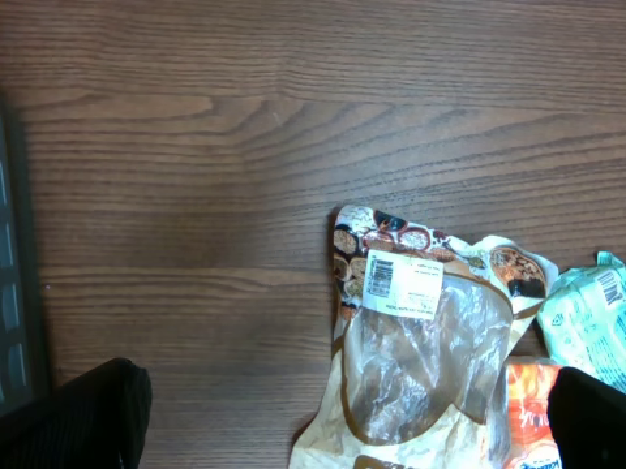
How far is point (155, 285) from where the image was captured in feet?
1.022

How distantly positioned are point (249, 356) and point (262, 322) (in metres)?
0.027

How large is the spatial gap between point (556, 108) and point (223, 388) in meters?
0.328

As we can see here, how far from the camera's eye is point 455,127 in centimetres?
30.9

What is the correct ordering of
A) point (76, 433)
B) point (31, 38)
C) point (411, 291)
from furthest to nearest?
point (31, 38) > point (411, 291) > point (76, 433)

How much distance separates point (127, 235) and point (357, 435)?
0.696 ft

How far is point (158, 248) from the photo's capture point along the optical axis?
0.310 metres

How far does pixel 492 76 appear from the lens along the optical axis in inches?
12.14

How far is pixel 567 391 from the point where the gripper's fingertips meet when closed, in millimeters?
48

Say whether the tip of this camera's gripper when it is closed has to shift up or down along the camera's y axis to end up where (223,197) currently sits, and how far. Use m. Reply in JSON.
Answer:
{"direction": "up", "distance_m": 0.061}

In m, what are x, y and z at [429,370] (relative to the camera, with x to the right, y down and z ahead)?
(0.077, 0.089, 0.272)

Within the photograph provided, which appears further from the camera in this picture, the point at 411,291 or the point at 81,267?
the point at 81,267

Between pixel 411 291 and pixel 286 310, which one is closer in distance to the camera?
pixel 411 291

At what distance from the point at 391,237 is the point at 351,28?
0.158m

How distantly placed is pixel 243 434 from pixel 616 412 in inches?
11.51

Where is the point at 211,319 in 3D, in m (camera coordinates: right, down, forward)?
(-0.072, 0.062, 0.313)

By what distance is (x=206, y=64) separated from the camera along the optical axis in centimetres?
30.6

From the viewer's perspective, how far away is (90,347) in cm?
31.3

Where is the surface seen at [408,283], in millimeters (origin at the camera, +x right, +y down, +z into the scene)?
(61, 31, 266)

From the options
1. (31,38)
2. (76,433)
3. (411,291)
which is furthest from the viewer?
(31,38)

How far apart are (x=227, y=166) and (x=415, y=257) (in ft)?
0.483

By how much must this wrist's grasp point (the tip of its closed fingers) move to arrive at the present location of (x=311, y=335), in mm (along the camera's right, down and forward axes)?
(-8, 41, 219)

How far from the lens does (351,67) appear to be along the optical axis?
30.7 cm

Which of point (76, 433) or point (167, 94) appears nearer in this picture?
point (76, 433)

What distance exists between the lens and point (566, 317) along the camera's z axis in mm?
295

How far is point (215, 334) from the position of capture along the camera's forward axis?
31.4 centimetres

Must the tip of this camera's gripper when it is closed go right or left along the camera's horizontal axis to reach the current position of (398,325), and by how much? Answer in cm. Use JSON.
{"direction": "right", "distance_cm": 4.9}
